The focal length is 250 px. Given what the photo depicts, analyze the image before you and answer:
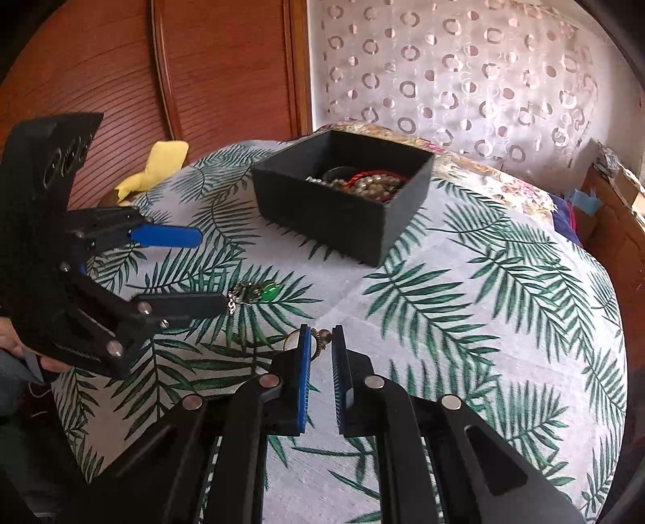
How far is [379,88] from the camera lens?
1.581 metres

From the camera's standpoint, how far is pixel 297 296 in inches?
6.77

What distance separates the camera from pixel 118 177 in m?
0.595

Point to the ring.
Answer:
[319, 343]

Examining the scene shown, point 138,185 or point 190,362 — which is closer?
point 190,362

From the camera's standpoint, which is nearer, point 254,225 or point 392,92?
point 254,225

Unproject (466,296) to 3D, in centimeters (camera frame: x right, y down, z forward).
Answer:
(10.9, 1.8, 16.3)

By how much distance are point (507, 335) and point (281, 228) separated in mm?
209

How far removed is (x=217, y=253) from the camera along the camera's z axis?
0.680ft

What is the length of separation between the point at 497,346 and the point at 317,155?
0.831 ft

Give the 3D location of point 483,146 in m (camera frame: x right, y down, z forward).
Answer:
(1.259, -0.975, 1.435)

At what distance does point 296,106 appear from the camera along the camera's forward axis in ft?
3.823

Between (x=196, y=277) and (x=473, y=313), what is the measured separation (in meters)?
0.217

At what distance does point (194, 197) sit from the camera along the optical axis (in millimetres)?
285

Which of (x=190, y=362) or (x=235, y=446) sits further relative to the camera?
(x=190, y=362)

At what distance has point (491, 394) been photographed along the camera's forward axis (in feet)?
0.366

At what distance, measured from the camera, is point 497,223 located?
0.730 feet

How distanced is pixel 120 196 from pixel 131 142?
34.4 cm
